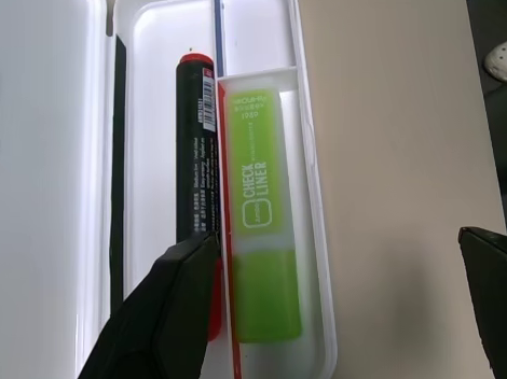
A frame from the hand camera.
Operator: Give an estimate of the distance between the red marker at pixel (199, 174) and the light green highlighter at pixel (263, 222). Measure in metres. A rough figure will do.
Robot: The distance is about 0.03 metres.
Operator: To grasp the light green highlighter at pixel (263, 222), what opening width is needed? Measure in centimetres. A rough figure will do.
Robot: roughly 2 centimetres
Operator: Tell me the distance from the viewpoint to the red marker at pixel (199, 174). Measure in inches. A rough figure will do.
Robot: I'd say 7 inches.
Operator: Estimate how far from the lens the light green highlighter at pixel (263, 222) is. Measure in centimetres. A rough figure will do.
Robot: The depth is 17 centimetres.
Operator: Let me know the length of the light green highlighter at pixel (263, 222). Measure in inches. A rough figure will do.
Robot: close to 4 inches
